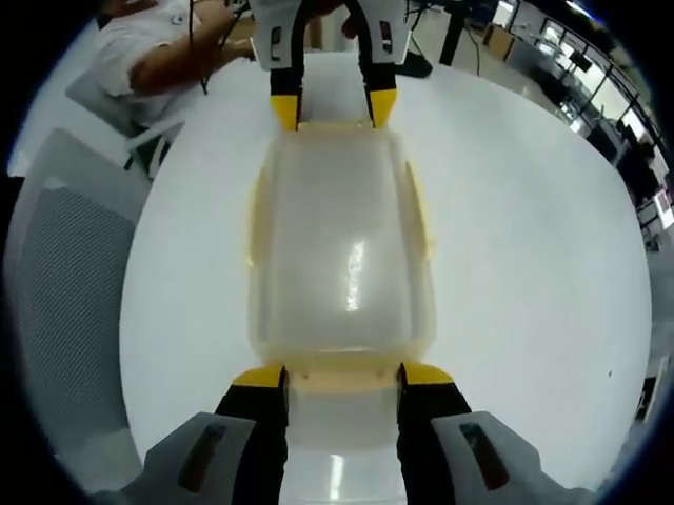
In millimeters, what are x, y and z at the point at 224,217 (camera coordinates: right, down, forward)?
(-89, -31, 153)

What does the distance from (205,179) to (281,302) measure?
0.133 metres

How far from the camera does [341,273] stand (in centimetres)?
14.0

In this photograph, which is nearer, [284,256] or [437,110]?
[284,256]

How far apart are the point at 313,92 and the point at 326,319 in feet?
0.766

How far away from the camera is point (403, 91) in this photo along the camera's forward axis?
0.201 meters

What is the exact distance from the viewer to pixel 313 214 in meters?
0.152

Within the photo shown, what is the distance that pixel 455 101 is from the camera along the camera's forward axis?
0.200 m

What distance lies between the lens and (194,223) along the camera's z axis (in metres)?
0.152

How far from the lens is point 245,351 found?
126 mm

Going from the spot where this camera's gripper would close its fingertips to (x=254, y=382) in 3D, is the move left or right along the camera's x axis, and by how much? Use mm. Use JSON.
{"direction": "left", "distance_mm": 49}

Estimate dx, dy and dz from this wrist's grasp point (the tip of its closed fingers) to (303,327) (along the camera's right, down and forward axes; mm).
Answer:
(-34, -13, 2)

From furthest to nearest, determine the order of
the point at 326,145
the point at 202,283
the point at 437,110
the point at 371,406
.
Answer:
the point at 437,110, the point at 326,145, the point at 202,283, the point at 371,406

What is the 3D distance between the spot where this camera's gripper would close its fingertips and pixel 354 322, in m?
0.017

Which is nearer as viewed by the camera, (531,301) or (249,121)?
(531,301)

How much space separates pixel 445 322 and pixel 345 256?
0.259 feet

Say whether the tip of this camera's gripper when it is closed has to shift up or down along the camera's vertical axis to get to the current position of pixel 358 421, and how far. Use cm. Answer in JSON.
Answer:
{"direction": "down", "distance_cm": 4.7}

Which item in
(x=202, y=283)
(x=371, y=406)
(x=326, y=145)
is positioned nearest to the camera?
(x=371, y=406)

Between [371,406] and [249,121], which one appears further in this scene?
[249,121]

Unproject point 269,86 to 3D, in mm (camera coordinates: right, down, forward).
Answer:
(-89, -213, 207)

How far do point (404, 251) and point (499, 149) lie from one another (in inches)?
7.00

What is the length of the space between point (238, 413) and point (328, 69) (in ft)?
1.127

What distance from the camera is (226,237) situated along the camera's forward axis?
148 millimetres

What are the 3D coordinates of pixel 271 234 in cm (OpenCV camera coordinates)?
(-4.8, -1.7, 14.8)

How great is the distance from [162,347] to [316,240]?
5.94 inches

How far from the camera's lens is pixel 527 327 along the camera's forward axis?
0.411ft

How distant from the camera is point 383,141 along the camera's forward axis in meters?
0.172
